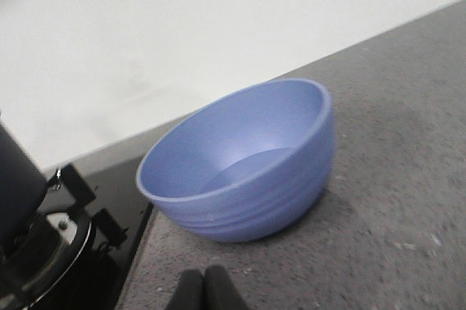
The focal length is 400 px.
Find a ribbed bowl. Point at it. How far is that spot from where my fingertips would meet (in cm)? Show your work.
Where the fingertips would meet: at (209, 297), depth ≈ 11.7 cm
Ribbed bowl: at (242, 167), depth ≈ 34.9 cm
Forward = object depth − fingertip depth = 34.9 − 11.7 = 23.2 cm
Right of the fingertips ≈ 3.0 cm
Down from the fingertips ≈ -5.0 cm
Total distance = √(forward² + right² + down²) = √(23.2² + 3.0² + (-5.0)²) = 23.9 cm
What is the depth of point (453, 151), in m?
0.279
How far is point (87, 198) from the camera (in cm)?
44.1
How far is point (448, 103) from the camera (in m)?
0.325
